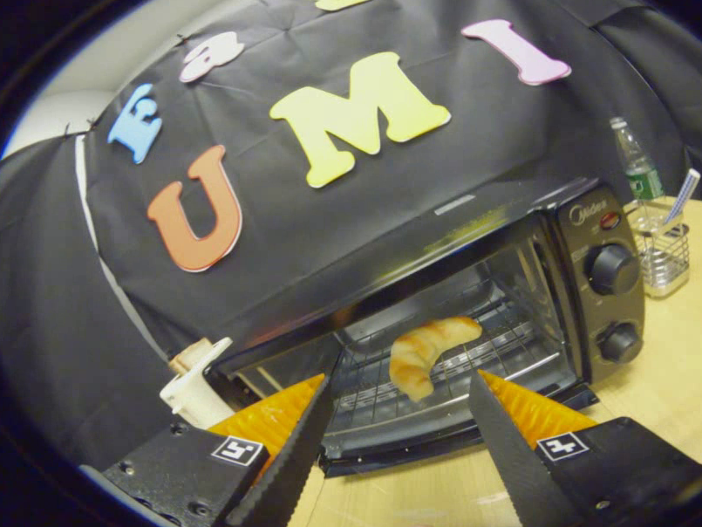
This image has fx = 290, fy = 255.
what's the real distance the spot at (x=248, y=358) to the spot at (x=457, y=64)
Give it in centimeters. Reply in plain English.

distance from the spot at (x=248, y=358) to the spot at (x=457, y=64) is roughly 75.5 centimeters

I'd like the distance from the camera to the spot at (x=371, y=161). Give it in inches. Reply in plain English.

Looking through the camera, the spot at (x=371, y=161) is about 22.3 inches away.

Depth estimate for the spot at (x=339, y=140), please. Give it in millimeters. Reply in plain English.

The spot at (x=339, y=140) has a depth from the camera of 571 millimeters.

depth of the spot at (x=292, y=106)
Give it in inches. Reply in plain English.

The spot at (x=292, y=106) is at a depth of 22.5 inches.

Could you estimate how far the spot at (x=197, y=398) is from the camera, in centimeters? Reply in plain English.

The camera sees the spot at (x=197, y=398) at a depth of 37.8 centimeters.

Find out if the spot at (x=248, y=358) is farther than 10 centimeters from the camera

yes

